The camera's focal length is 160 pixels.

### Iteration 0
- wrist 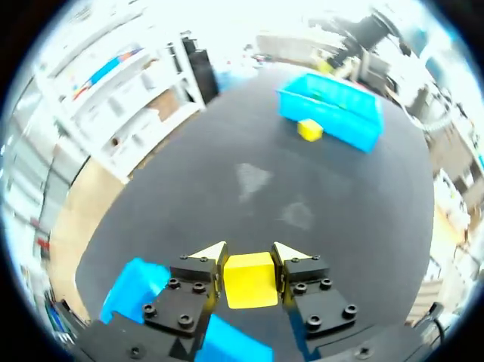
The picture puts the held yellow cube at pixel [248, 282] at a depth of 0.090m.
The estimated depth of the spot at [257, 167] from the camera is 0.287m.
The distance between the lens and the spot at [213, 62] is 1.343m.

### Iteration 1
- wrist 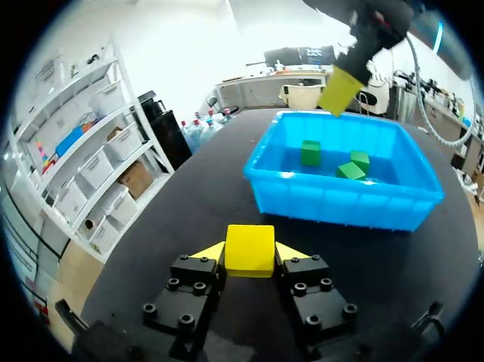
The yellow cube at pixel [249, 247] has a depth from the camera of 0.099m.
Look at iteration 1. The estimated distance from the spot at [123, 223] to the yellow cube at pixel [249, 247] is 1.423m.
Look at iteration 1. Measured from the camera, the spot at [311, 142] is 0.234m away.
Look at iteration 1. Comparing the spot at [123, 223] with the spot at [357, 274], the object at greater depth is the spot at [123, 223].
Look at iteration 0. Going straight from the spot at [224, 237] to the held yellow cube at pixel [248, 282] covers 0.148m.
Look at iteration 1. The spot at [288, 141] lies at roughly 0.283m from the camera.
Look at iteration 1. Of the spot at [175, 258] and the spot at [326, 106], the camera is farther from the spot at [175, 258].
